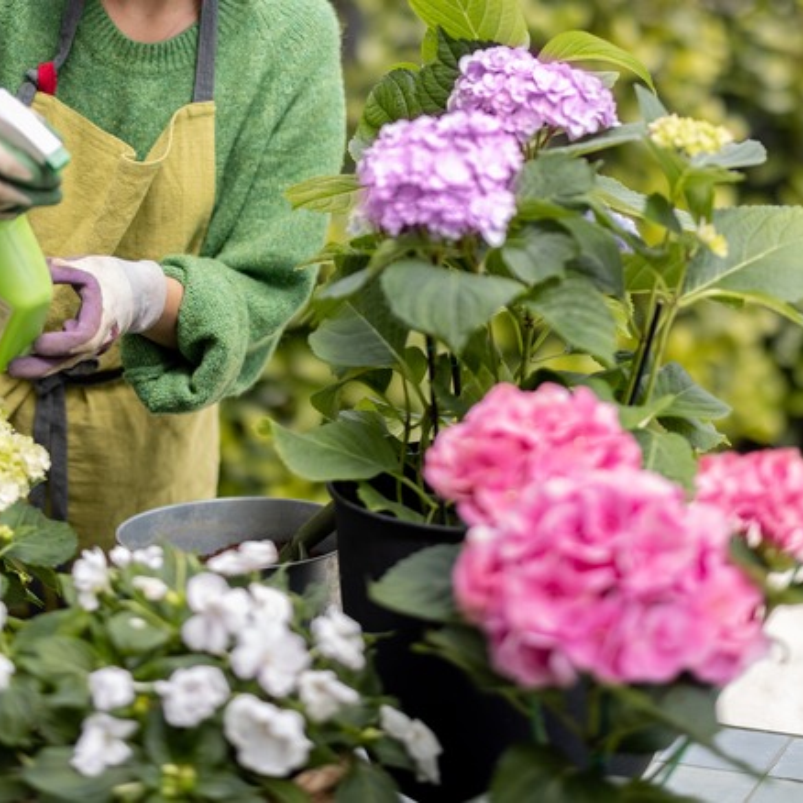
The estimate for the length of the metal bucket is 0.20 m.
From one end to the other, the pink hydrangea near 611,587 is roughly 0.21 m.
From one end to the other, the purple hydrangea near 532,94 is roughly 0.13 m.
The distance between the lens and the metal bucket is 2.36 m.
